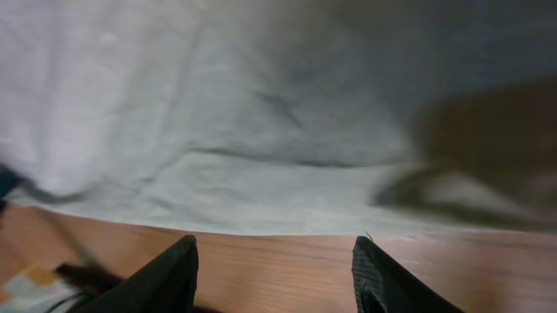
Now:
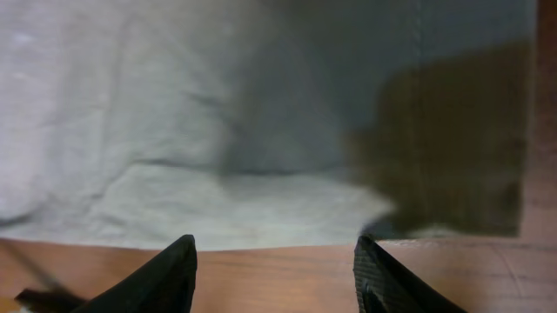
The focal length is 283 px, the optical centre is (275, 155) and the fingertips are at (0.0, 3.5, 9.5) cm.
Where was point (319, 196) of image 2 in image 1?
[372, 188]
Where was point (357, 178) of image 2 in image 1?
[414, 172]
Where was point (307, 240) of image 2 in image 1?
[353, 228]
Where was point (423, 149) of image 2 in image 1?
[478, 150]
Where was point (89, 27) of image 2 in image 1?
[165, 29]
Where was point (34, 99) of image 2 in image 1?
[102, 90]
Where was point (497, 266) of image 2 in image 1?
[530, 268]
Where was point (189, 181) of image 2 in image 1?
[243, 169]
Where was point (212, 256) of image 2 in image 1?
[252, 242]
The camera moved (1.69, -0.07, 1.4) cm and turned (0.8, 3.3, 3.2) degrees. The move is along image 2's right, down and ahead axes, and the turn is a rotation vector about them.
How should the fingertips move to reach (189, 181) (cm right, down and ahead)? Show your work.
Same point in image 1: (243, 169)
Lens distortion: small
Corrected for the turn = (243, 169) rotated by (-0.8, -3.3, -3.2) degrees = (227, 175)
Disparity in x = 227 - 189 = 38 px
Pixels from centre = 227 - 275 = -48 px
Depth = (focal length * move right - pixels from centre * move ahead) / disparity = (283 * 1.69 - (-48) * 1.4) / 38 = (478.27 - (-67.2)) / 38 = 545.47 / 38 = 14.4 cm
Right of the camera = (x - centre x) * depth / focal length = (189 - 275) * 14.4 / 283 = -4.4 cm
Down from the camera = (y - centre y) * depth / focal length = (181 - 155) * 14.4 / 283 = 1.3 cm
From the fingertips = (right, down, depth) - fingertips = (-4.4, 1.3, 14.4) - (0.0, 3.5, 9.5) = (-4.4, -2.2, 4.9) cm
Would closing now pinch that exact spot? no
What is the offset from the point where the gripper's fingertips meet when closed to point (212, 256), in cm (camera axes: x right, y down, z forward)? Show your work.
Same point in image 1: (252, 242)
Lens distortion: small
Corrected for the turn = (252, 242) rotated by (-0.8, -3.3, -3.2) degrees = (240, 248)
Disparity in x = 240 - 212 = 28 px
Pixels from centre = 240 - 275 = -35 px
Depth = (focal length * move right - pixels from centre * move ahead) / disparity = (283 * 1.69 - (-35) * 1.4) / 28 = (478.27 - (-49)) / 28 = 527.27 / 28 = 18.8 cm
Right of the camera = (x - centre x) * depth / focal length = (212 - 275) * 18.8 / 283 = -4.2 cm
Down from the camera = (y - centre y) * depth / focal length = (256 - 155) * 18.8 / 283 = 6.7 cm
From the fingertips = (right, down, depth) - fingertips = (-4.2, 6.7, 18.8) - (0.0, 3.5, 9.5) = (-4.2, 3.2, 9.3) cm
Would closing now pinch that exact spot? no
